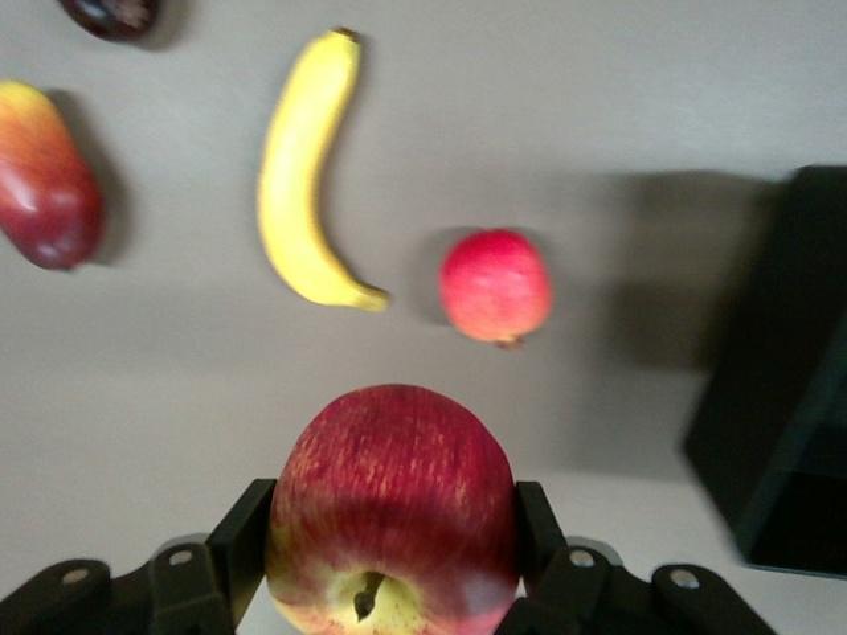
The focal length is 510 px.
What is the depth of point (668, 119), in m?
0.361
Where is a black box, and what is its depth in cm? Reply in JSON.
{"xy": [765, 442], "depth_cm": 31.1}
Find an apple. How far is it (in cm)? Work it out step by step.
Pixel: (392, 535)
Edges: (271, 509), (514, 509)
Apparent size = 514 - 271 = 243 px
Physical size ≈ 6.2 cm
Depth = focal length · physical size / apparent size = 510 · 6.2 / 243 = 13.0 cm
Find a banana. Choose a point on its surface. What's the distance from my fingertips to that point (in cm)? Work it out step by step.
Where the fingertips would meet: pixel (395, 517), depth ≈ 16.4 cm
Banana: pixel (322, 80), depth ≈ 32.3 cm
Forward = object depth - fingertip depth = 32.3 - 16.4 = 15.9 cm
Right of the fingertips ≈ -5.7 cm
Down from the fingertips ≈ -21.6 cm
Total distance = √(forward² + right² + down²) = √(15.9² + (-5.7)² + (-21.6)²) = 27.4 cm
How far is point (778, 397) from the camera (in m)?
0.311
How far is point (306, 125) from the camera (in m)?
0.330
